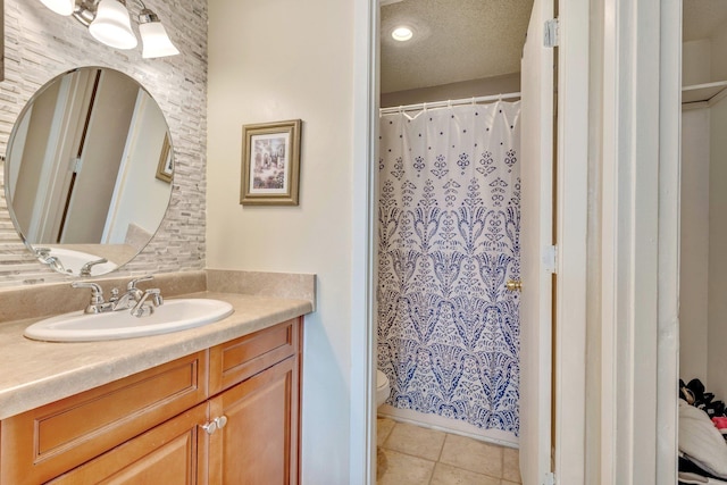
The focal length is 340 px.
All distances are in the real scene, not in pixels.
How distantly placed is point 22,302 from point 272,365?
0.75m

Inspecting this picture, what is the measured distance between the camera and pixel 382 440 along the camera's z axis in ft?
6.54

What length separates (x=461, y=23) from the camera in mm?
2000

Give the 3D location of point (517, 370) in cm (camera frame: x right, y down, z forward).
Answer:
(89, 74, 195)

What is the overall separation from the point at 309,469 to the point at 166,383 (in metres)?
0.83

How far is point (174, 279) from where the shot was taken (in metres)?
1.41

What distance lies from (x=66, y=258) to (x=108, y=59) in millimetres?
723

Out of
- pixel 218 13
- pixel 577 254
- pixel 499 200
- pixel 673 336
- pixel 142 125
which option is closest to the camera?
pixel 673 336

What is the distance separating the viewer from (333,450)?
1.35m

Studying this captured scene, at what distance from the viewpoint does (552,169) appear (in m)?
1.12

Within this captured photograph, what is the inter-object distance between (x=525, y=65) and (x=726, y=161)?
0.84 m

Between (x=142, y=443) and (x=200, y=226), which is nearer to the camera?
(x=142, y=443)

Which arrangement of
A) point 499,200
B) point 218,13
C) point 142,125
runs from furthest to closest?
point 499,200 → point 218,13 → point 142,125

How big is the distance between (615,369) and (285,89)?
4.77 feet

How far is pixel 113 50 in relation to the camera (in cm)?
123

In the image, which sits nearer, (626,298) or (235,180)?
(626,298)

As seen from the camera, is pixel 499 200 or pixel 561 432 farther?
pixel 499 200

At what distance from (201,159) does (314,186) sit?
1.94 feet

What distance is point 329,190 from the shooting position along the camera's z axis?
4.50 feet

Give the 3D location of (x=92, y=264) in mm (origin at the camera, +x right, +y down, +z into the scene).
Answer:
(-944, 75, 1179)

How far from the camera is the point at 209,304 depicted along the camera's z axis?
122cm

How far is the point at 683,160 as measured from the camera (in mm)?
1453

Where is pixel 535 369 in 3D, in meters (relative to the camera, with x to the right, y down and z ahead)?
(0.62, 0.46, 1.22)
